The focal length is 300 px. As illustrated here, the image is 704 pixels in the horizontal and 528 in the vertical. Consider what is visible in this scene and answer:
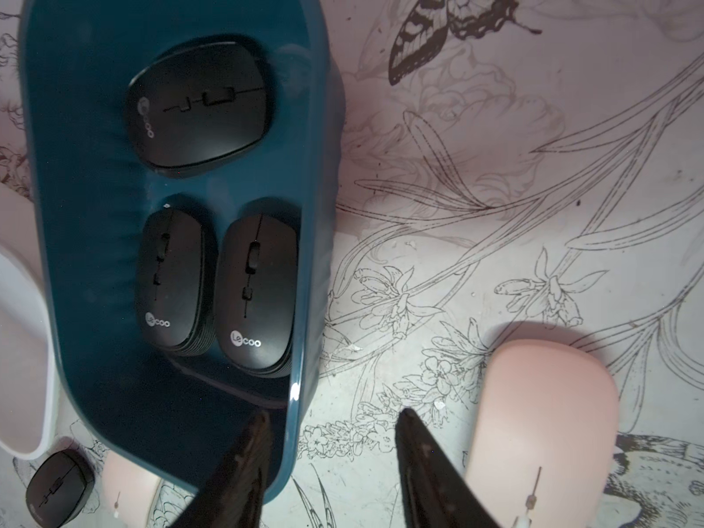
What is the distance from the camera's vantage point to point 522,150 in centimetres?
14.7

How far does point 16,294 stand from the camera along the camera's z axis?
28.0 centimetres

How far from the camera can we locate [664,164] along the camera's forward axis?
5.31 inches

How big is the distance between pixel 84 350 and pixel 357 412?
182 millimetres

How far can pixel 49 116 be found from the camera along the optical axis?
14.7 cm

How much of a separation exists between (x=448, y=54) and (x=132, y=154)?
0.653 feet

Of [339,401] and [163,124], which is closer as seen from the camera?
[163,124]

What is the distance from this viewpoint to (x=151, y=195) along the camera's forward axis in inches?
7.88

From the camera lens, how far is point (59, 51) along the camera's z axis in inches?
5.57

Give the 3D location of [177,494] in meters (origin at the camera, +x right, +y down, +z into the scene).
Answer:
(-0.166, 0.203, 0.272)

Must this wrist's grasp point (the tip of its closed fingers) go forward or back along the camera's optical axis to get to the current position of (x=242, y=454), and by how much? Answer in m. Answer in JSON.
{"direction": "back", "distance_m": 0.022}

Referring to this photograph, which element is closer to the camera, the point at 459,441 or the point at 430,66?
the point at 430,66

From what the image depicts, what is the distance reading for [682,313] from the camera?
14.4cm

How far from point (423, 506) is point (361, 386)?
0.398 feet

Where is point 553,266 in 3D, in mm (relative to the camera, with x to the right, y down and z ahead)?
(98, 1, 153)

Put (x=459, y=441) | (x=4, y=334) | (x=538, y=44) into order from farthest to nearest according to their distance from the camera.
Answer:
(x=4, y=334) > (x=459, y=441) > (x=538, y=44)

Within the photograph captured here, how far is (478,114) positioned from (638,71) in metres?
0.061

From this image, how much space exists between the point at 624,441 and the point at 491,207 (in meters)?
0.130

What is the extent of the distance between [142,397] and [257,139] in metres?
0.183

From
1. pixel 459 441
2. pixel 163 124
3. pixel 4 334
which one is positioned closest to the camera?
pixel 163 124

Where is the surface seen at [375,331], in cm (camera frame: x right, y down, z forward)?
(1.4, 3.8, 18.4)

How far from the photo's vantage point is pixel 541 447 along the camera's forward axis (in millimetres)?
150

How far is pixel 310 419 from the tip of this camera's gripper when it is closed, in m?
0.129

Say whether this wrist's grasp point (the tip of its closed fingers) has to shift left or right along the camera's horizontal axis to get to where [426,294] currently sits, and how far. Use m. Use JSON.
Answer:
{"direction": "right", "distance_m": 0.048}

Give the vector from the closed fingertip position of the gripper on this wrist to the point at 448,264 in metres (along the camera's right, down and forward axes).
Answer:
(0.058, -0.049, 0.070)

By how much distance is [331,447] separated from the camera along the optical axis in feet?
0.689

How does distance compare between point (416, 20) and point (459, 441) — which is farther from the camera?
point (459, 441)
